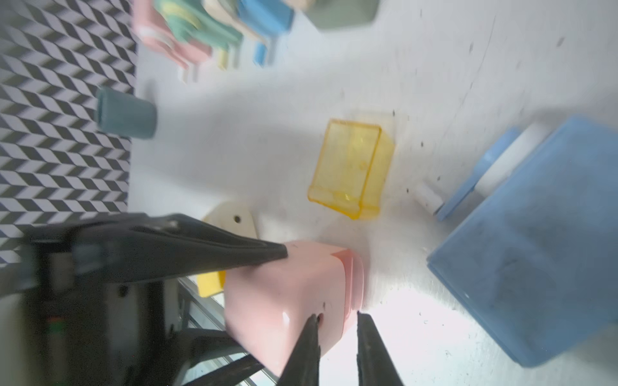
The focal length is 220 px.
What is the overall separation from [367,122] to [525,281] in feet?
0.420

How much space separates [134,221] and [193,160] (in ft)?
0.813

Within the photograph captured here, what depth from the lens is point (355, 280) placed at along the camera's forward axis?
16.1cm

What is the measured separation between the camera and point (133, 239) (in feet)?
0.309

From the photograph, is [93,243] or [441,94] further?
[441,94]

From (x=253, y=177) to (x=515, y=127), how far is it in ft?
0.724

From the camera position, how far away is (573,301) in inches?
2.90

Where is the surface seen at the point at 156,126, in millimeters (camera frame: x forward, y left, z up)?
(408, 307, 128)

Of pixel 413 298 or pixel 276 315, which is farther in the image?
pixel 413 298

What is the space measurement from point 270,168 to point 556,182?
8.06 inches

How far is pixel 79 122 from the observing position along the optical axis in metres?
0.501

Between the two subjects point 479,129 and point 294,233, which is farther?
point 294,233

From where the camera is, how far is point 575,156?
0.253ft

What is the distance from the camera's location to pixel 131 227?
0.319 feet

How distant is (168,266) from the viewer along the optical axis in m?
0.101

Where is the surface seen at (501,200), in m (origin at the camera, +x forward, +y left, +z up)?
(0.087, -0.073, -0.001)

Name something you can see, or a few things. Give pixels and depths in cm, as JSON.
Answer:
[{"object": "blue sharpener", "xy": [535, 250], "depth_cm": 8.0}]

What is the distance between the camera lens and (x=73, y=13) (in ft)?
1.525
